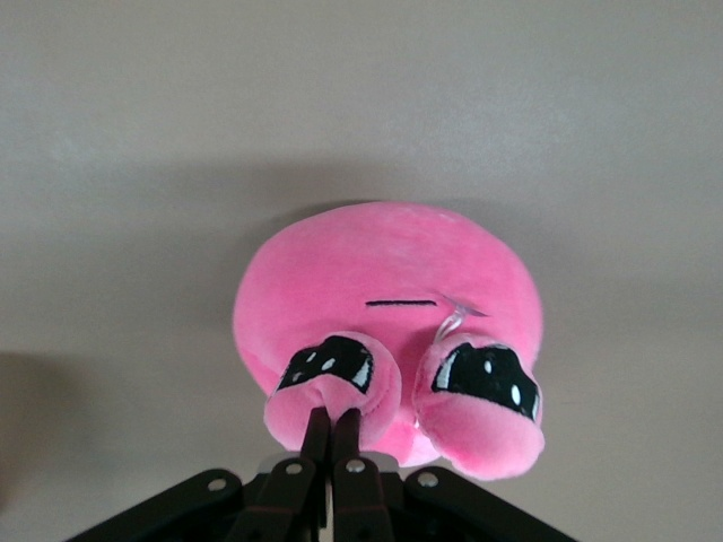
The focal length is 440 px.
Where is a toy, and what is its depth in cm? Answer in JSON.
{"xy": [392, 311], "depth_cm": 20.0}
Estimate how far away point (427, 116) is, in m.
0.312
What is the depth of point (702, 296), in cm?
33.7
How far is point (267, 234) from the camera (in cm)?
33.9
